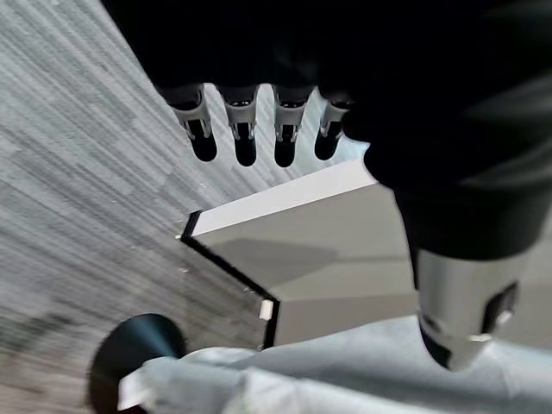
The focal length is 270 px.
<question>What is the depth value of the spot at pixel (494, 115)? [cm] Just the number.</question>
<answer>4.9</answer>
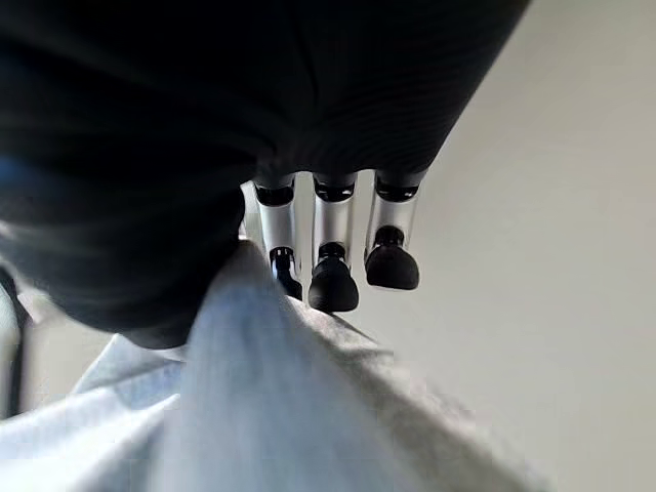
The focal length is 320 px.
<question>What is the depth value of the spot at pixel (66, 428)? [cm] Just the number.</question>
<answer>11.8</answer>
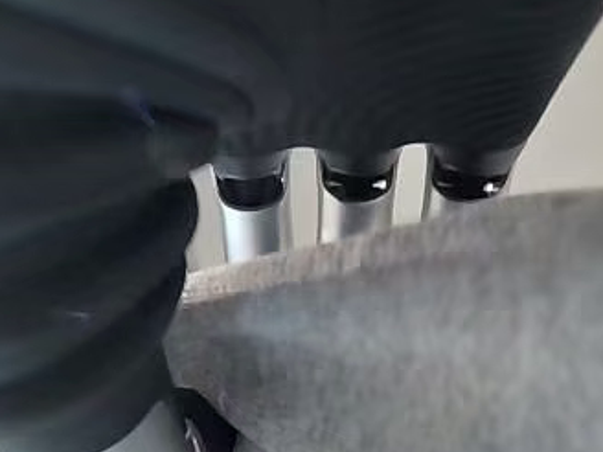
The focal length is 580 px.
<question>What is the depth value of the spot at pixel (546, 276)? [cm] Just the number.</question>
<answer>8.4</answer>
